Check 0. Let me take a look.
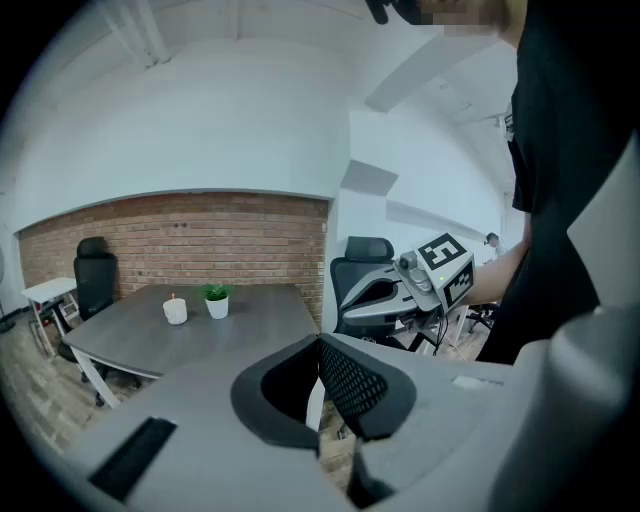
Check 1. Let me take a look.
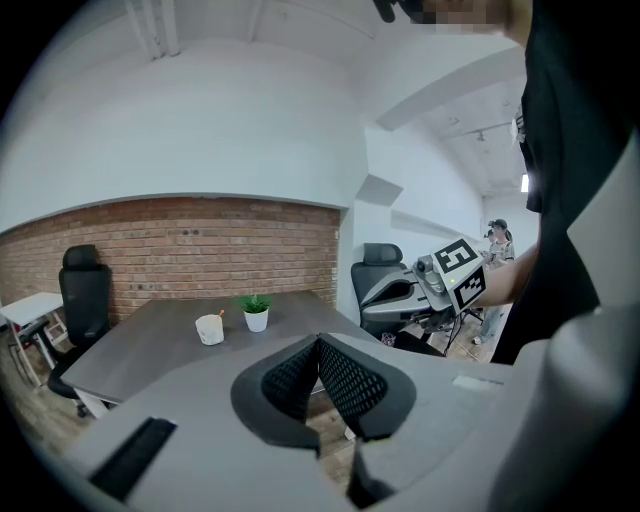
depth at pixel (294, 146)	88.7 cm
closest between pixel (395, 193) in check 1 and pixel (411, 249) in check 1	pixel (395, 193) in check 1
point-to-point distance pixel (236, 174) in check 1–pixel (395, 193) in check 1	116.0 cm
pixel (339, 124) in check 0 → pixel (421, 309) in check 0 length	123.0 cm
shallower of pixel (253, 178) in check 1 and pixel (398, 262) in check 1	pixel (253, 178) in check 1
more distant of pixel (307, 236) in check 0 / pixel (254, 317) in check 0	pixel (307, 236) in check 0
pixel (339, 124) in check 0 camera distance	87.4 cm
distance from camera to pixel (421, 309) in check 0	16.1 cm
